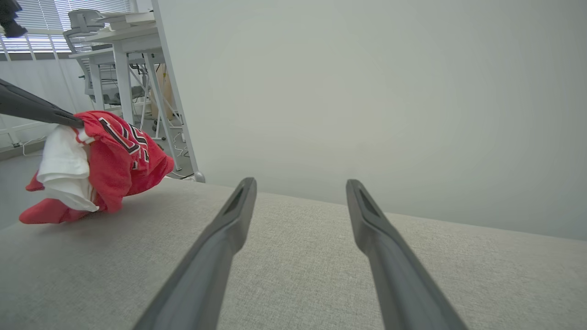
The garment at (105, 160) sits 0.30 m from the camera.
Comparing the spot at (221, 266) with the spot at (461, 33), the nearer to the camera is the spot at (221, 266).
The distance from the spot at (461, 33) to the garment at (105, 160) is 0.60 m.
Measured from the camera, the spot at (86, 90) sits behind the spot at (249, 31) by 1.66 m.
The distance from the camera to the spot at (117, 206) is 0.33 m.
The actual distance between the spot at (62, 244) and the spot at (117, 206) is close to 0.10 m.
